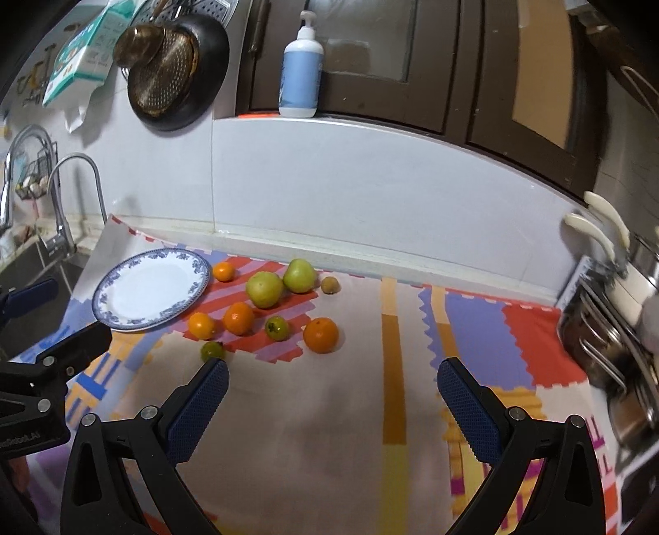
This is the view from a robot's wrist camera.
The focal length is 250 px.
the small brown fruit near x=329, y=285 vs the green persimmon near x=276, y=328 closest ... the green persimmon
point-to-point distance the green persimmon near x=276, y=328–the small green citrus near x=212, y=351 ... 8.0 centimeters
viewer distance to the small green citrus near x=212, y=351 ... 24.8 centimeters
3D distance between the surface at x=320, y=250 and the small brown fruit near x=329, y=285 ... 6.7 centimeters
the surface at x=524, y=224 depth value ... 33.7 centimeters
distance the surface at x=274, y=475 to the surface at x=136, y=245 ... 48.8 centimeters
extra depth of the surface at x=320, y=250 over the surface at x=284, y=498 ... 26.0 centimeters
